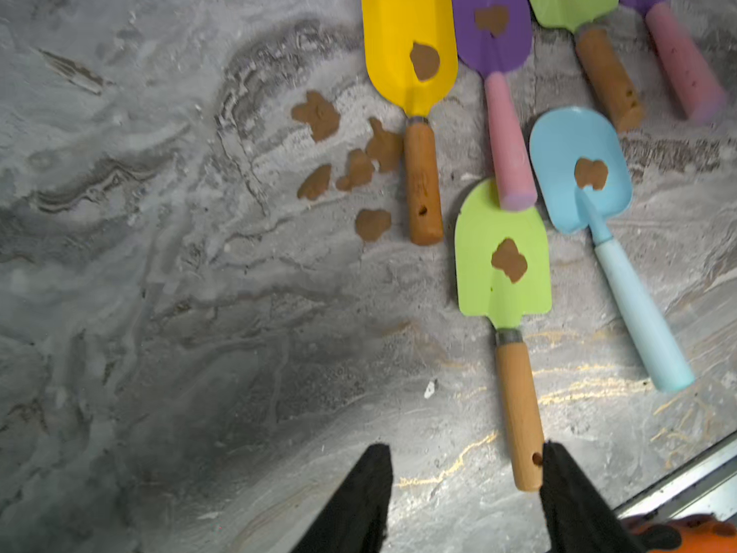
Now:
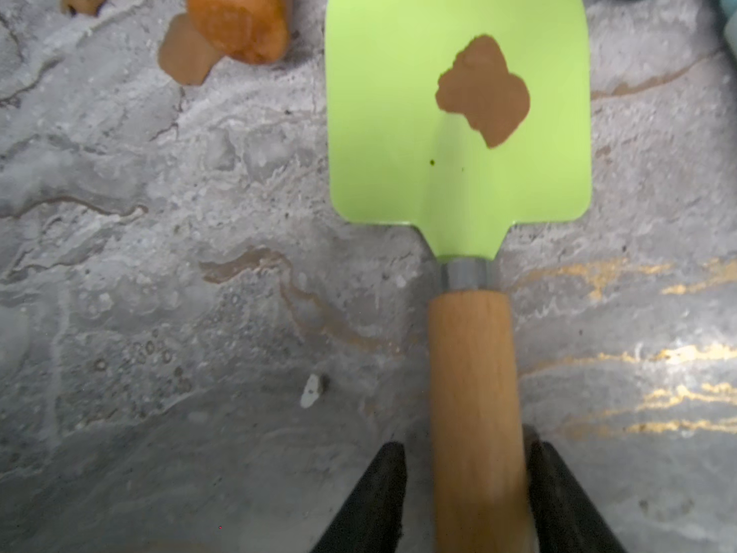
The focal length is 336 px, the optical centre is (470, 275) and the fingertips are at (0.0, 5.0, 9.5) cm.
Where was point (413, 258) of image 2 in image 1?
[478, 328]
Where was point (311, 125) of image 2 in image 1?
[431, 266]
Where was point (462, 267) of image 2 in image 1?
[508, 333]
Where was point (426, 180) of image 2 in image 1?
[489, 296]
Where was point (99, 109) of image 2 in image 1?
[314, 247]
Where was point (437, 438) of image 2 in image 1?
[502, 409]
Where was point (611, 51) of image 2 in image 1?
[556, 249]
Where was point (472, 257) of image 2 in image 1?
[511, 329]
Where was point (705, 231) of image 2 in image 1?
[590, 319]
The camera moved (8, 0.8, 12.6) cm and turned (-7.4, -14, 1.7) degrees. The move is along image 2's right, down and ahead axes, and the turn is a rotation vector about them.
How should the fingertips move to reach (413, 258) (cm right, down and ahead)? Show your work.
Match in image 1: (478, 328)
Lens distortion: small
Without the rotation = (478, 328) rotated by (7.4, 14, -1.7) degrees = (563, 284)
Shift in x = 563 − 413 = 150 px
Pixels from centre = 563 − 470 = 93 px
Depth = (focal length × move right − pixels from centre × move ahead) ÷ shift = (336 × 8 − 93 × 12.6) ÷ 150 = (2688 − 1171.8) ÷ 150 = 1516.2 ÷ 150 = 10.1 cm
Right of the camera = (x − centre x) × depth ÷ focal length = (413 − 470) × 10.1 ÷ 336 = -1.7 cm
Down from the camera = (y − centre y) × depth ÷ focal length = (258 − 275) × 10.1 ÷ 336 = -0.5 cm
Offset = (right, down, depth) − fingertips = (-1.7, -0.5, 10.1) − (0.0, 5.0, 9.5) = (-1.7, -5.5, 0.6) cm
Would closing now pinch that exact spot? no
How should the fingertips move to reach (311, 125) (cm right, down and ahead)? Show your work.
Match in image 1: (431, 266)
Lens distortion: small
Without the rotation = (431, 266) rotated by (7.4, 14, -1.7) degrees = (513, 222)
Shift in x = 513 − 311 = 202 px
Pixels from centre = 513 − 470 = 43 px
Depth = (focal length × move right − pixels from centre × move ahead) ÷ shift = (336 × 8 − 43 × 12.6) ÷ 202 = (2688 − 541.8) ÷ 202 = 2146.2 ÷ 202 = 10.6 cm
Right of the camera ≈ -5.0 cm
Down from the camera ≈ -4.4 cm
Offset = (right, down, depth) − fingertips = (-5.0, -4.4, 10.6) − (0.0, 5.0, 9.5) = (-5.0, -9.4, 1.1) cm
Would closing now pinch that exact spot? no
